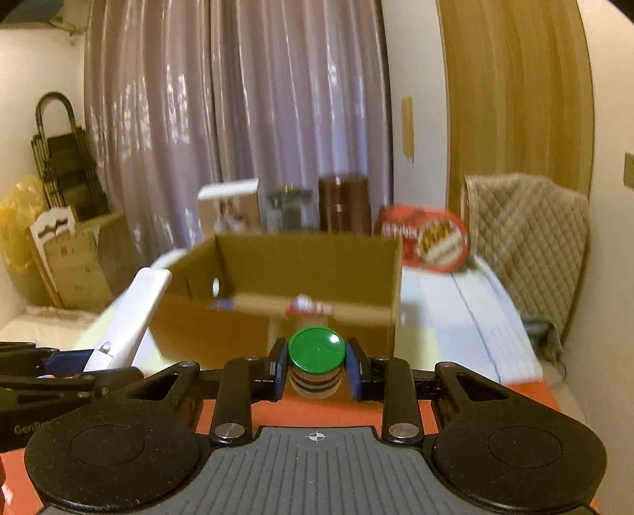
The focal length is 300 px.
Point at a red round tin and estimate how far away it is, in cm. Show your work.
Position in the image: (427, 237)
Endpoints: (419, 268), (426, 207)
Apparent size = sqrt((426 - 419)^2 + (268 - 207)^2) = 61 px
Real size: about 12.6 cm
Depth = focal length * real size / apparent size = 300 * 12.6 / 61 = 62.0 cm
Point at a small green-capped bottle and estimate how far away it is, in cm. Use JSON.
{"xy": [316, 350], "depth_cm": 11.8}
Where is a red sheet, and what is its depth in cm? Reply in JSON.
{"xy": [317, 412], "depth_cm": 32.3}
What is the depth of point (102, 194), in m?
1.576
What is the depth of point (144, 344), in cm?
43.9
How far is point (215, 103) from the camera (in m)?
1.246
